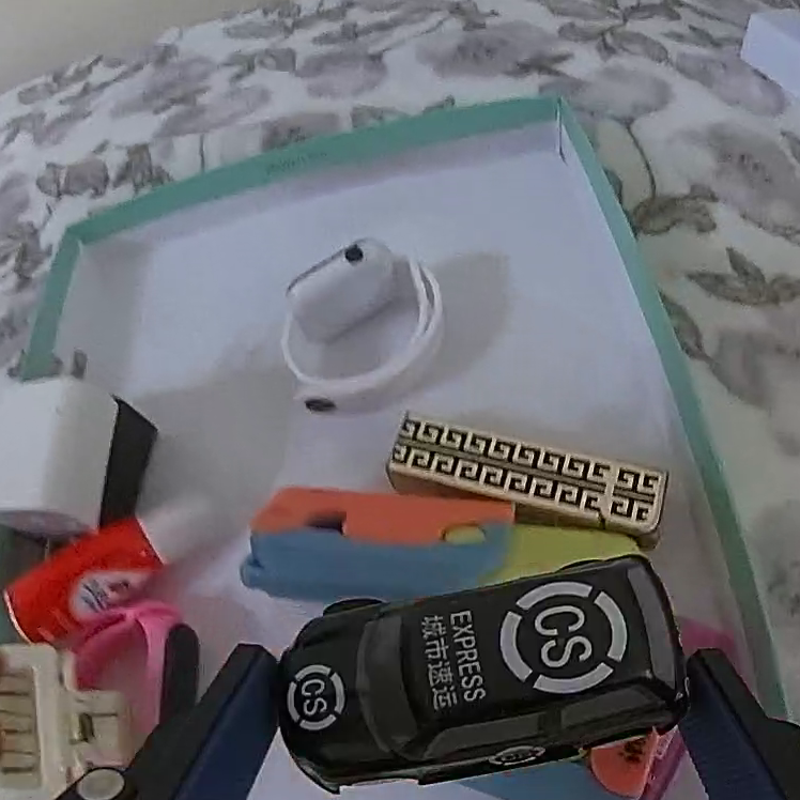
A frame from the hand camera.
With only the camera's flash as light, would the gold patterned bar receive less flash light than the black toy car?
yes
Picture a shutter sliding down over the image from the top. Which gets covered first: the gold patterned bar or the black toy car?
the gold patterned bar
